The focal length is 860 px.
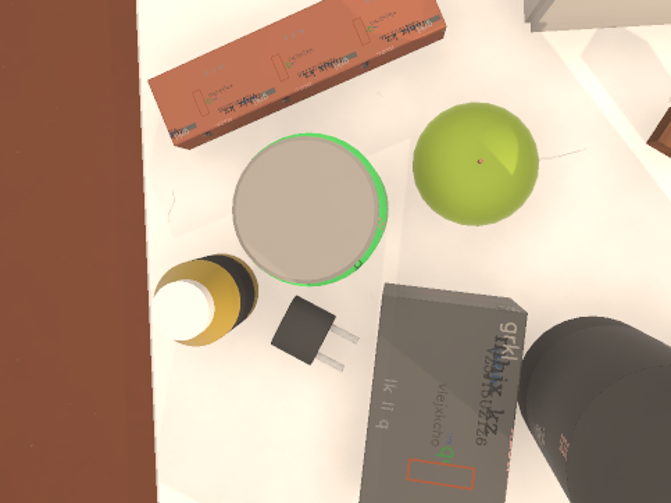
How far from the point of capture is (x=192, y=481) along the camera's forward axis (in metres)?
0.54

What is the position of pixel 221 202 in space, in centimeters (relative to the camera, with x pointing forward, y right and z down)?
(53.0, -7.1, -3.1)

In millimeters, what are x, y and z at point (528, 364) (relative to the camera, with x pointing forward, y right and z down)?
(501, 110, 65)

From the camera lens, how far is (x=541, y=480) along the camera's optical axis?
1.721ft

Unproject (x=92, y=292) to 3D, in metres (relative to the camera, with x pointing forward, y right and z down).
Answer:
(1.315, -0.378, 0.064)

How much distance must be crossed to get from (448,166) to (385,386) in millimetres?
121

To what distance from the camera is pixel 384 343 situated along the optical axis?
1.490 feet

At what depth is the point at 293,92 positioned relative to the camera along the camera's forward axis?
1.591ft

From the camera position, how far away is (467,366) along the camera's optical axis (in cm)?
45.1

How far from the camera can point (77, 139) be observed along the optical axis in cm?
130.3

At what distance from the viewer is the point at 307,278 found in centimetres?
41.0

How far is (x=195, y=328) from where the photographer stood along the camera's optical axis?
0.43 metres

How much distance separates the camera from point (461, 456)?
1.490 feet
